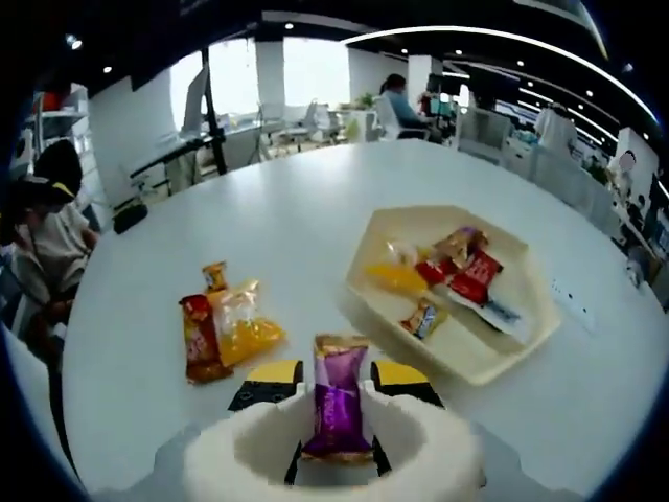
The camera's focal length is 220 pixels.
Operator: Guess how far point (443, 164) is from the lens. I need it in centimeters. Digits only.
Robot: 51.8
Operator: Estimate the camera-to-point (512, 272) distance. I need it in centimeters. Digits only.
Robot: 18.9
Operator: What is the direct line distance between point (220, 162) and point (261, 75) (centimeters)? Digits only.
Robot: 423.8
